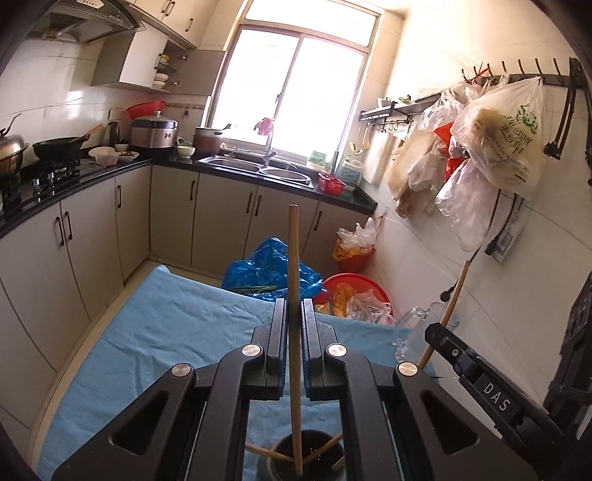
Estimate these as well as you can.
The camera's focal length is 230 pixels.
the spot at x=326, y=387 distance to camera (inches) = 2.7
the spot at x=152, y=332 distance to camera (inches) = 12.8
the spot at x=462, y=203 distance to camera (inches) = 19.7
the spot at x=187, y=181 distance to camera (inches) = 48.4
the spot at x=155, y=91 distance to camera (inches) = 48.5
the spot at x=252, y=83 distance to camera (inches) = 58.2
